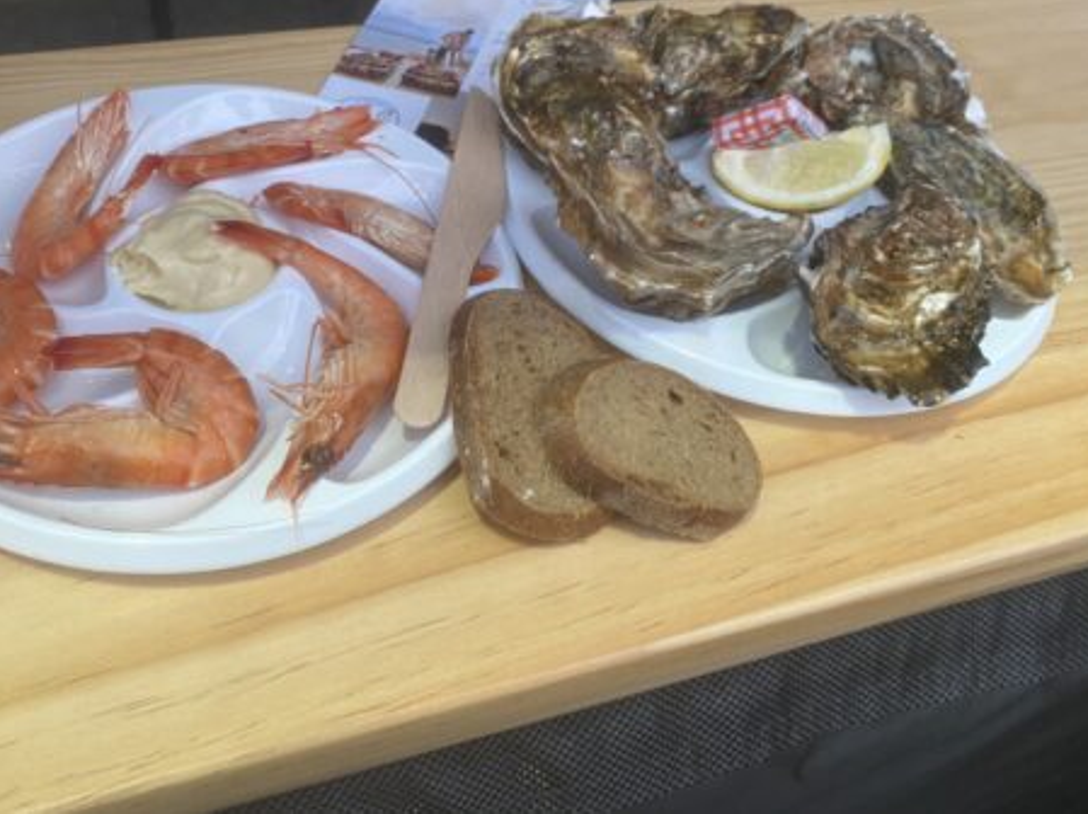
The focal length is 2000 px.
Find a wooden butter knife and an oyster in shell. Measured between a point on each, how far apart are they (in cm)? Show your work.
Wooden butter knife: pixel (454, 260), depth: about 89.7 cm
Oyster in shell: pixel (631, 175), depth: about 89.5 cm
Offset in the image plane: about 8.8 cm
Depth offset = 89.7 - 89.5 = 0.2 cm
Straight-line distance = sqrt(offset in the image plane^2 + depth offset^2) = sqrt(8.8^2 + 0.2^2) = 8.8 cm
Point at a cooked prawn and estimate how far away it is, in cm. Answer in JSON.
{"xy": [119, 439], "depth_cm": 79.7}
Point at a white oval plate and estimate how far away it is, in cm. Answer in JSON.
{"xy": [112, 308], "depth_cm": 86.7}
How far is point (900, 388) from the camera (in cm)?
85.3
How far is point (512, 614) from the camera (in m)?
0.79
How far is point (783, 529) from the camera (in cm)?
83.3
